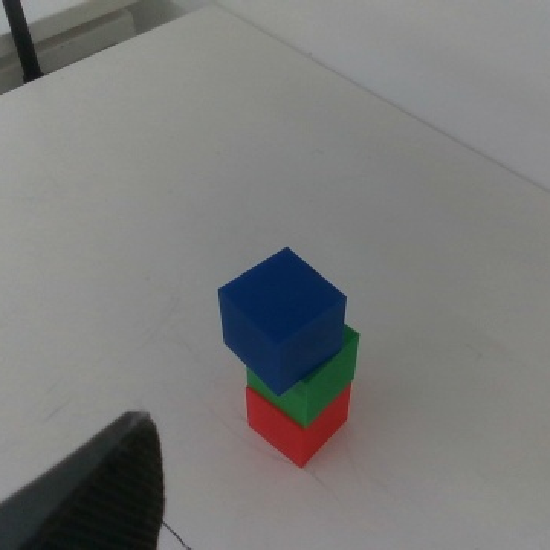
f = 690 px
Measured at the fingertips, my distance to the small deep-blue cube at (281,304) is 271 millimeters.
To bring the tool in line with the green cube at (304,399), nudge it left.
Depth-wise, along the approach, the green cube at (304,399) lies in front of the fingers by 259 millimeters.
